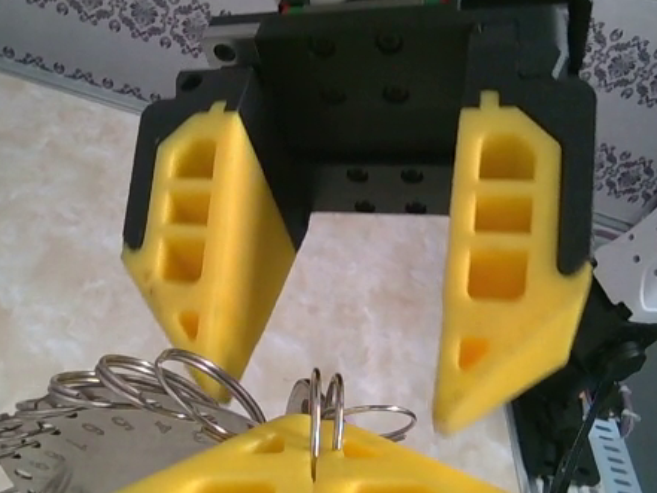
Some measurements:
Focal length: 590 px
<question>Is the separation between the spot at (584, 99) and the camera under 7 centimetres? True or false?</question>
<answer>False</answer>
<question>the spot at (32, 337) or the spot at (636, 438) nearer to camera</question>
<answer>The spot at (32, 337) is closer to the camera.</answer>
<question>the camera and the spot at (271, 344) more than 70 centimetres apart? True or false?</question>
<answer>False</answer>
<question>If I'm looking through this camera, how far away is the spot at (499, 72)?</question>
<answer>Approximately 12.1 centimetres.</answer>
